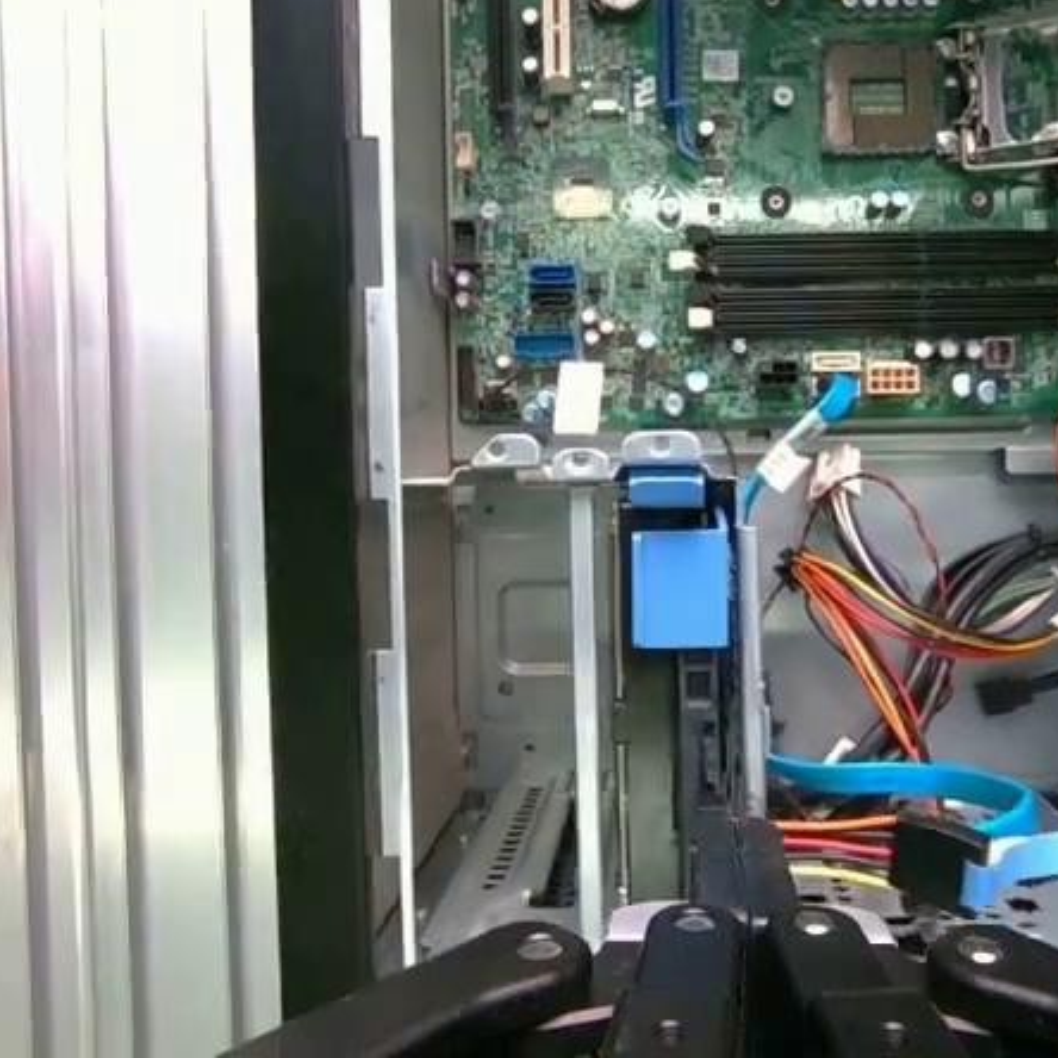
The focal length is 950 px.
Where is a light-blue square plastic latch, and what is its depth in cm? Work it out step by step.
Pixel: (682, 568)
Opposite edges: (681, 530), (681, 649)
Size in pixels = 649 - 530 = 119 px
Real size ≈ 2.6 cm
Distance = focal length · real size / size in pixels = 950 · 2.6 / 119 = 20.8 cm
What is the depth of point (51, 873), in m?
0.371
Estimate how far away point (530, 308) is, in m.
0.345
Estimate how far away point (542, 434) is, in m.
0.352
